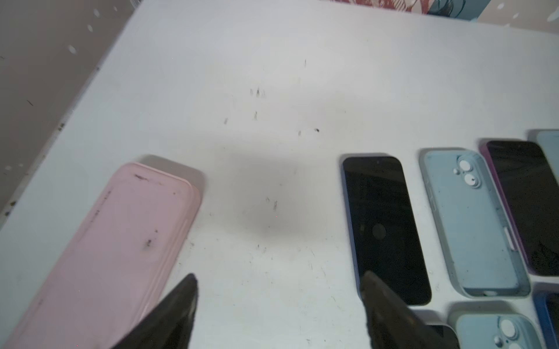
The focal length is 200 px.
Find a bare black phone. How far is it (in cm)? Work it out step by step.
Pixel: (383, 230)
Opposite edges: (350, 237), (415, 225)
Span in pixels = sqrt((415 - 350)^2 + (237 - 225)^2) = 66 px
Physical span: about 7.5 cm
Depth = focal length * physical span / span in pixels = 200 * 7.5 / 66 = 22.7 cm
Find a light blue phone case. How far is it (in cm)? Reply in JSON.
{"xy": [482, 256], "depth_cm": 21.1}
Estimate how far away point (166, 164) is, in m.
0.238
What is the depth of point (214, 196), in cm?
22.6
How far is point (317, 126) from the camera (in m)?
0.262
